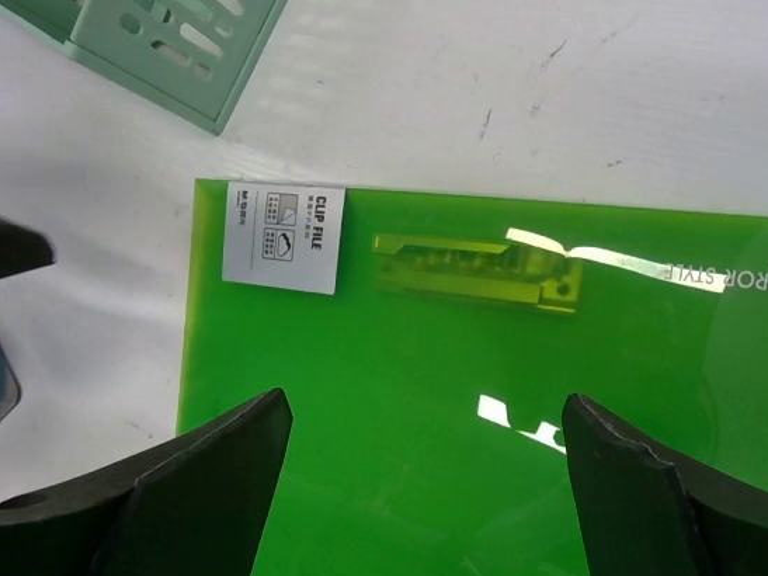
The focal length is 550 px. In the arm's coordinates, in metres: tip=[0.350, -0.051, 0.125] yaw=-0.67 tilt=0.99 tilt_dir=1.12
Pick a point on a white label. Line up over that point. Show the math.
White label: pixel (284, 228)
Where the gripper would land: (508, 396)
Error right in the picture: about -0.113 m
Error up in the picture: about 0.084 m
Picture right, in the arm's axes = (cos(yaw), sin(yaw)) = (cos(-0.67), sin(-0.67)) = (0.784, -0.621)
Picture up, in the arm's axes = (-sin(yaw), cos(yaw)) = (0.621, 0.784)
Move = error right * picture right + error up * picture up = -0.113 * (0.784, -0.621) + 0.084 * (0.621, 0.784) = (-0.036, 0.136) m
New position = tip + move = (0.350, -0.051) + (-0.036, 0.136) = (0.314, 0.085) m
Distance to move = sqrt((-0.036)^2 + 0.136^2) = 0.141 m
Lined up to begin with (within 0.02 m)? 0.141 >= 0.02, so no
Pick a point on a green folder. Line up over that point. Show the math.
Green folder: pixel (421, 554)
Where the gripper would land: (508, 396)
Error right in the picture: about -0.043 m
Error up in the picture: about -0.076 m
Picture right, in the arm's axes = (cos(yaw), sin(yaw)) = (cos(-0.67), sin(-0.67)) = (0.784, -0.621)
Picture up, in the arm's axes = (-sin(yaw), cos(yaw)) = (0.621, 0.784)
Move = error right * picture right + error up * picture up = -0.043 * (0.784, -0.621) + (-0.076) * (0.621, 0.784) = (-0.081, -0.033) m
New position = tip + move = (0.350, -0.051) + (-0.081, -0.033) = (0.269, -0.084) m
Distance to move = sqrt((-0.081)^2 + (-0.033)^2) = 0.087 m
Lined up to begin with (within 0.02 m)? 0.087 >= 0.02, so no
